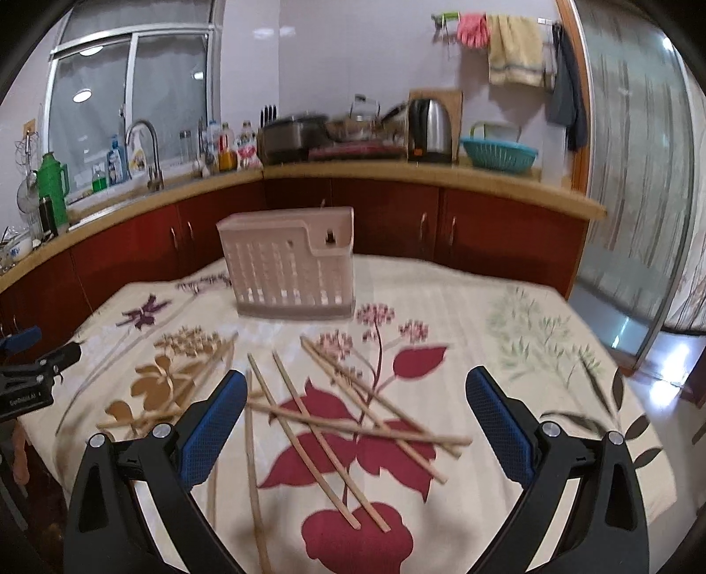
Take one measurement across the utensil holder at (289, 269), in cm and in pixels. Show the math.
Real size ≈ 15.9 cm
Edges: (285, 210), (289, 319)
Apparent size = √((289 - 285)² + (319 - 210)²) = 109 px
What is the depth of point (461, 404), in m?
0.252
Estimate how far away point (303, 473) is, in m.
0.194
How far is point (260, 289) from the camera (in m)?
0.374
